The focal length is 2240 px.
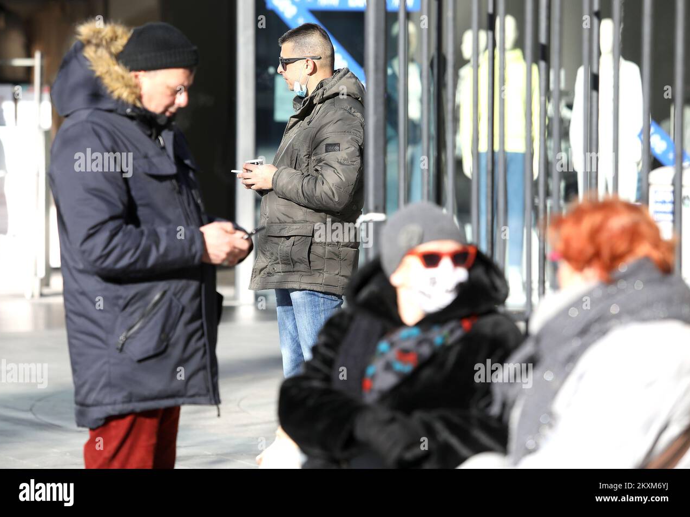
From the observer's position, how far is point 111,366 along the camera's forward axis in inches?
254

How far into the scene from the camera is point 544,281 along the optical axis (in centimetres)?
782

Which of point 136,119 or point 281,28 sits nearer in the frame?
point 136,119

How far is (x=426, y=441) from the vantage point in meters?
5.57

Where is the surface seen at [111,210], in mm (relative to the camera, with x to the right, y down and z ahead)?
(-666, -138, 6382)

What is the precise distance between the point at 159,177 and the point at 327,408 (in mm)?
1208

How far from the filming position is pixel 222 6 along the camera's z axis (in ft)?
88.6

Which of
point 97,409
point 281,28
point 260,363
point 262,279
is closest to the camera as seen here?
point 97,409

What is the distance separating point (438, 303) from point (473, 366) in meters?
0.26

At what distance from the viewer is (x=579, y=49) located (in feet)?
68.1

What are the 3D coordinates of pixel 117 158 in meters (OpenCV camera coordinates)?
(-0.66, -0.29, 6.50)

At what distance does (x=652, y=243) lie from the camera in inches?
209

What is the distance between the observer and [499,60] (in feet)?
25.6

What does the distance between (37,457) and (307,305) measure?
6.04ft

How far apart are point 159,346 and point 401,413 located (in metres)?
1.01

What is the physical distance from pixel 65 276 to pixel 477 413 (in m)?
1.54

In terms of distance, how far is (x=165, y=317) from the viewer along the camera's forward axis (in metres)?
6.54

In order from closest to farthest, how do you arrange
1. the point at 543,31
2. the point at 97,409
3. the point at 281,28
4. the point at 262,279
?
the point at 97,409 → the point at 543,31 → the point at 262,279 → the point at 281,28

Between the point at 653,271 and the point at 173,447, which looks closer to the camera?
the point at 653,271

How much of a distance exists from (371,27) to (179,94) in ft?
3.35

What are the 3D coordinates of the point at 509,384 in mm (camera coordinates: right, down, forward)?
(408, 312, 5555)

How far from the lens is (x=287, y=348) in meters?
9.45
